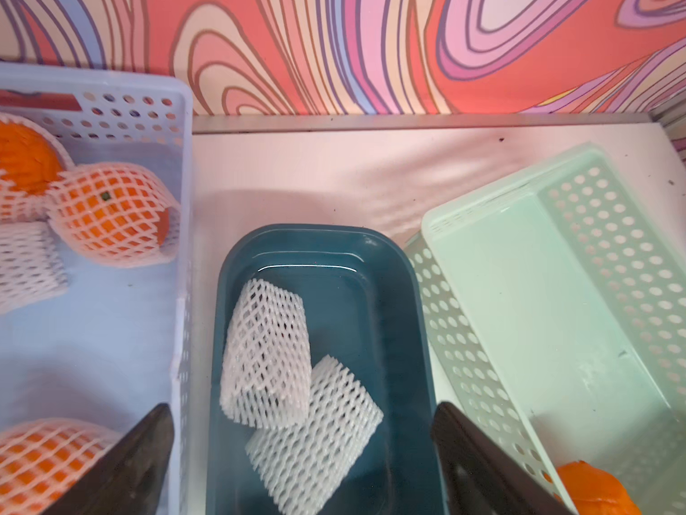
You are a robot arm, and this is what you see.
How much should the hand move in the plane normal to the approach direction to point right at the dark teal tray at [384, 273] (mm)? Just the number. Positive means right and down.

[76, 59]

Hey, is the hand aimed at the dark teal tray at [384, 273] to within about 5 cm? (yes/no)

no

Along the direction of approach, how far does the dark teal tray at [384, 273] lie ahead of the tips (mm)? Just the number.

182

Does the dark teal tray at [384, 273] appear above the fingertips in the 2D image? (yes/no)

yes

